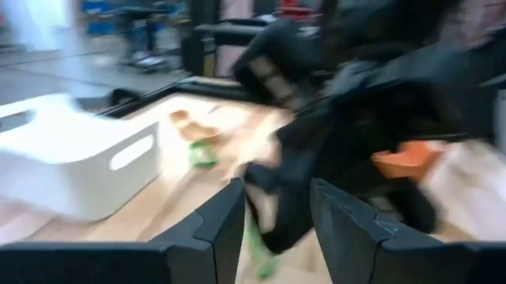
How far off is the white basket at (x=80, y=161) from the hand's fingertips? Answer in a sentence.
Right now, the white basket is 20.2 cm from the gripper tips.
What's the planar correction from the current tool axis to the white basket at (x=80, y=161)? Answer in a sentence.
Aligning the claw with the white basket at (x=80, y=161) in the gripper frame takes 16.6 cm left and 3.6 cm down.
